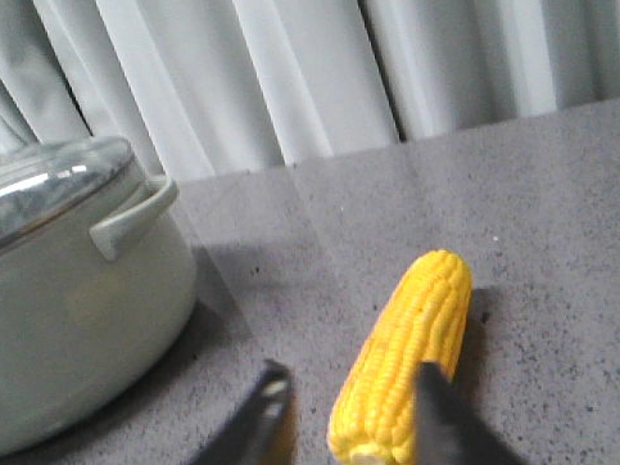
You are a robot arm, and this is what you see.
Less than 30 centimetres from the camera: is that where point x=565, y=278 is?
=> No.
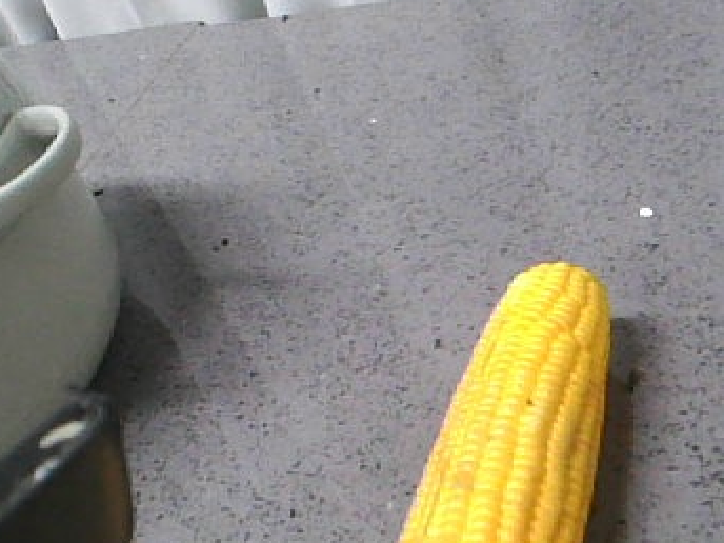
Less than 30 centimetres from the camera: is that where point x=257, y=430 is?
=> No.
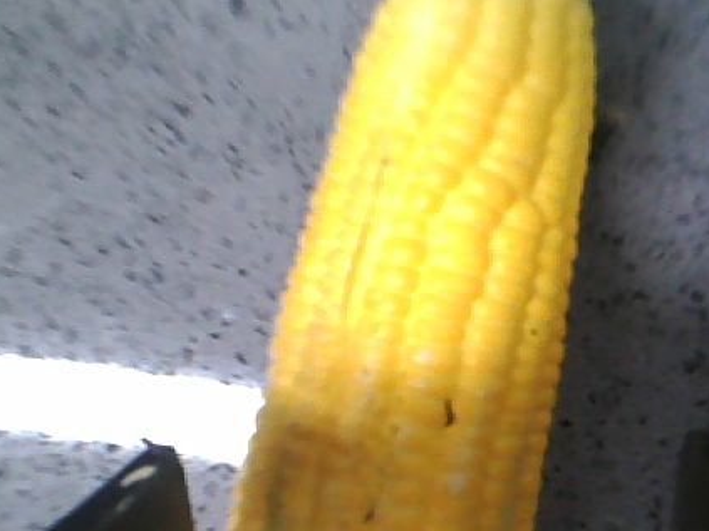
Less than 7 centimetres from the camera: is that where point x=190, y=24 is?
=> No.
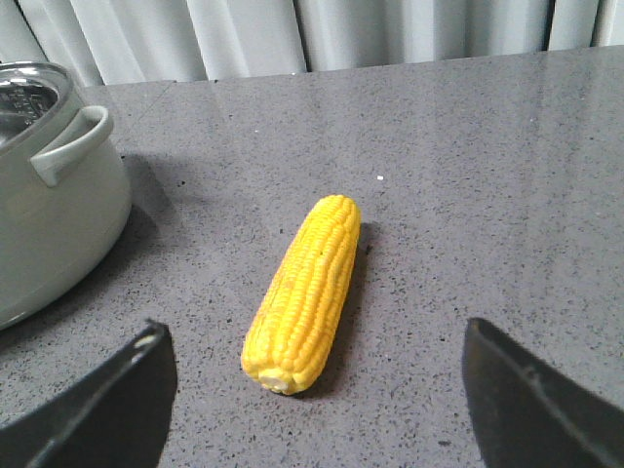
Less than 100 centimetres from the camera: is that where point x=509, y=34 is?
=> Yes.
